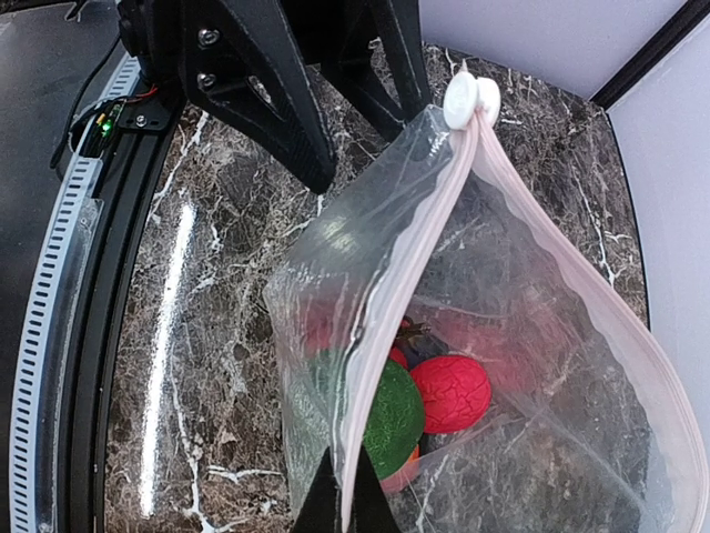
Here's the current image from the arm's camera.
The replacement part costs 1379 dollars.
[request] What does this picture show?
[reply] A clear zip bag holding a few colorful round objects stands open on a dark marbled surface, with black robotic parts nearby.
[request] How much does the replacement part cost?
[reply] The replacement part costs 1379 dollars.
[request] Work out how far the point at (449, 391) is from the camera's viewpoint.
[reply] The point at (449, 391) sits about 10.3 inches away.
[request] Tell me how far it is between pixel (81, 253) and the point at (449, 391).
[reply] roughly 15.3 inches
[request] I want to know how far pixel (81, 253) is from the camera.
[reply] About 13.7 inches from the camera.
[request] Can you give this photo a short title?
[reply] Robot Beside an Open Bag
